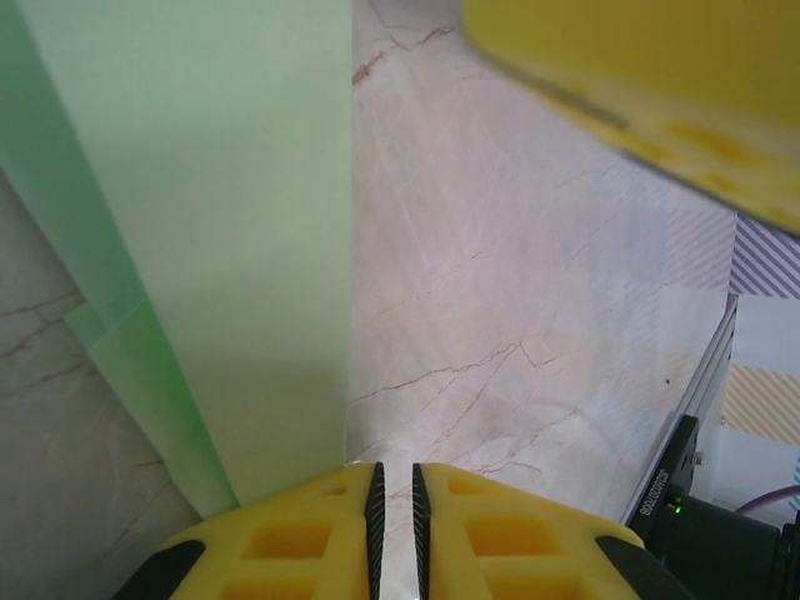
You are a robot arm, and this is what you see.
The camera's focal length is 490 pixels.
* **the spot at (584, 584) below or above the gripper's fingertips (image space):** Below
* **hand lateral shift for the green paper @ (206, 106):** Left by 2.4cm
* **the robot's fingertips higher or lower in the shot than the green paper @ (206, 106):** Lower
